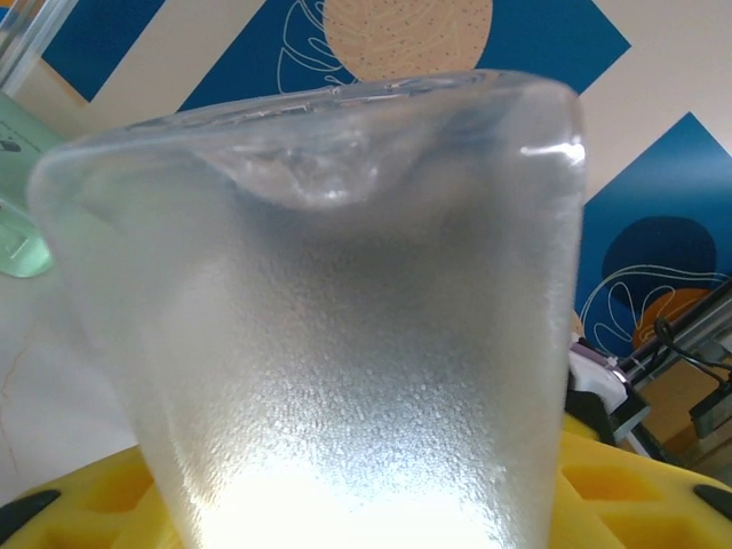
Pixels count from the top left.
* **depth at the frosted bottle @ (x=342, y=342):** 59 mm
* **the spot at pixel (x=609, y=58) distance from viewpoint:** 620 mm
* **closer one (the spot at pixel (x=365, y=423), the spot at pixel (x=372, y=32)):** the spot at pixel (x=365, y=423)
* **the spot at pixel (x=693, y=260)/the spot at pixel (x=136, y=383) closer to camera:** the spot at pixel (x=136, y=383)
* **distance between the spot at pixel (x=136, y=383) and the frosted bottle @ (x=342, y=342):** 30 mm
